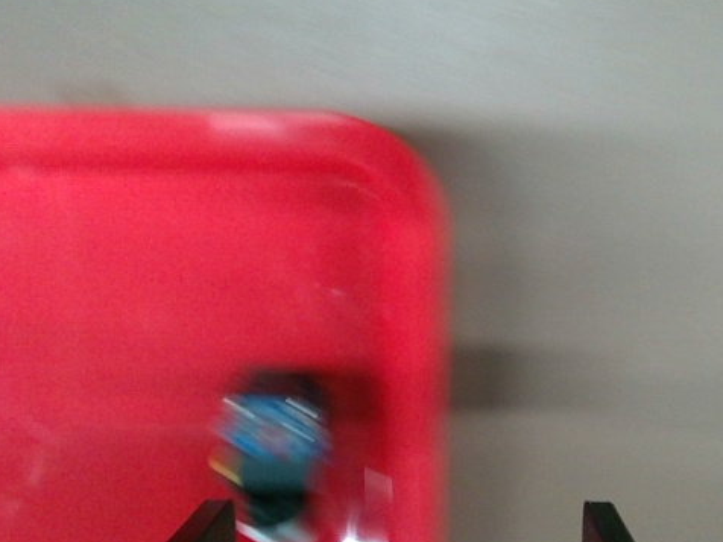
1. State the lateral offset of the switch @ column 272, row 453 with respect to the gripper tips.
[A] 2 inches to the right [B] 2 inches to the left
B
